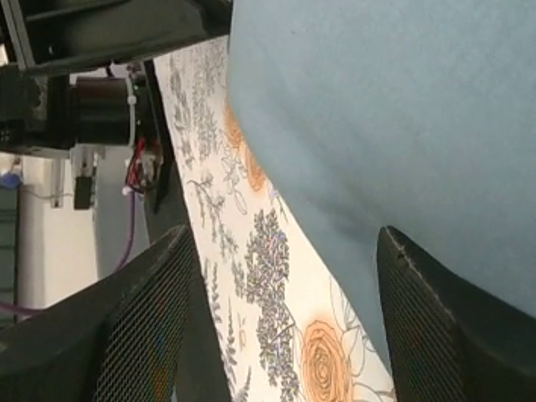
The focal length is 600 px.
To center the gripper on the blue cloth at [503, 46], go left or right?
right
